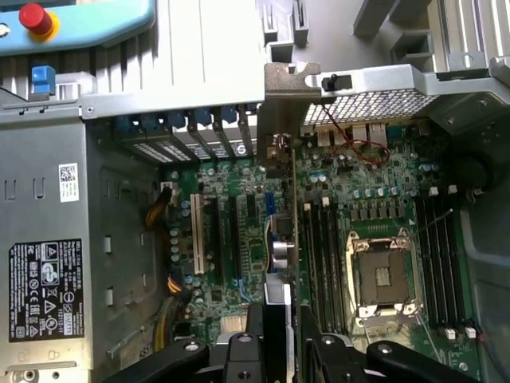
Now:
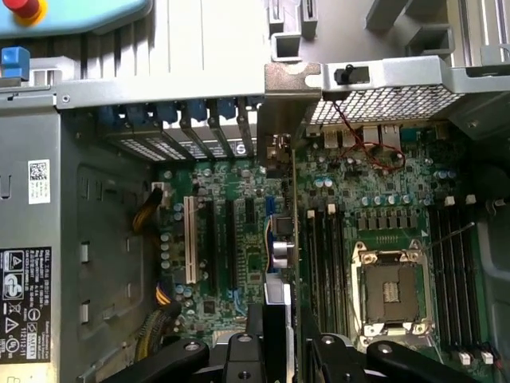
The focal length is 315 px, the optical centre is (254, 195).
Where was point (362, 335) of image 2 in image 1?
[358, 316]
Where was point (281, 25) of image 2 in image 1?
[275, 34]
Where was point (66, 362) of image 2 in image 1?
[97, 339]
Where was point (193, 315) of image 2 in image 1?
[202, 303]
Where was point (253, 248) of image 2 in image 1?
[255, 240]
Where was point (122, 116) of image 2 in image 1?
[136, 123]
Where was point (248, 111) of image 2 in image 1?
[247, 115]
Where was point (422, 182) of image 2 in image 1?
[409, 175]
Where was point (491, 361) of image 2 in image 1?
[474, 335]
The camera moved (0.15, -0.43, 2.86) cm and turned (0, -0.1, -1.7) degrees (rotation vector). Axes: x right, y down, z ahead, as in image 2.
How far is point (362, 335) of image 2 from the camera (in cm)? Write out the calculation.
Same point in image 1: (358, 316)
Lens distortion: small
Corrected for the turn = (358, 316) rotated by (0, 0.1, 1.7) degrees = (355, 319)
Shift in y = 319 - 335 = -16 px
Pixels from centre = 319 - 195 = 124 px
Depth = (focal length * move down - pixels from centre * move ahead) / shift = (315 * (-0.43) - 124 * 2.86) / (-16) = (-135.45 - 354.64) / (-16) = -490.09 / (-16) = 30.6 cm
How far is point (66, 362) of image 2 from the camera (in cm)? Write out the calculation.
Same point in image 1: (97, 339)
Lens distortion: small
Corrected for the turn = (97, 339) rotated by (0, 0.1, 1.7) degrees = (93, 334)
Shift in y = 334 - 362 = -28 px
Pixels from centre = 334 - 195 = 139 px
Depth = (focal length * move down - pixels from centre * move ahead) / shift = (315 * (-0.43) - 139 * 2.86) / (-28) = (-135.45 - 397.54) / (-28) = -532.99 / (-28) = 19.0 cm
